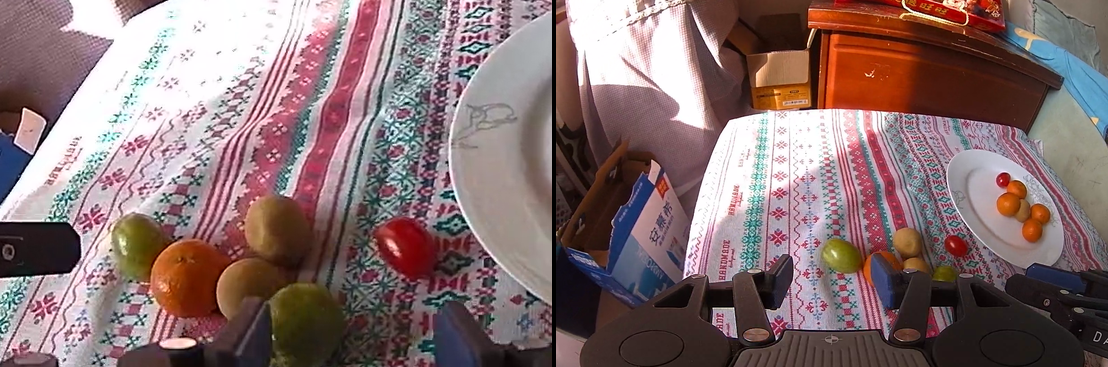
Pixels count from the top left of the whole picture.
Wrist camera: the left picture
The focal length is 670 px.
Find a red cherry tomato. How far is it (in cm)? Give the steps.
Position in the image: (407, 248)
Edge pixels: (383, 223), (434, 271)
Size in the image = sqrt((434 - 383)^2 + (271 - 223)^2) = 70 px
Real size: about 2.6 cm
Depth = focal length * real size / size in the image = 670 * 2.6 / 70 = 24.9 cm
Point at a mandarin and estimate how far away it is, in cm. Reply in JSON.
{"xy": [189, 277], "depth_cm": 25.3}
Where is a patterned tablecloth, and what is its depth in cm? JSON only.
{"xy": [268, 112], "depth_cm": 35.5}
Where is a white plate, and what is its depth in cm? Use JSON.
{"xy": [537, 183], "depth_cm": 24.9}
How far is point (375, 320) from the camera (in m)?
0.237
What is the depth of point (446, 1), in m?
0.377
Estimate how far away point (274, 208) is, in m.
0.264
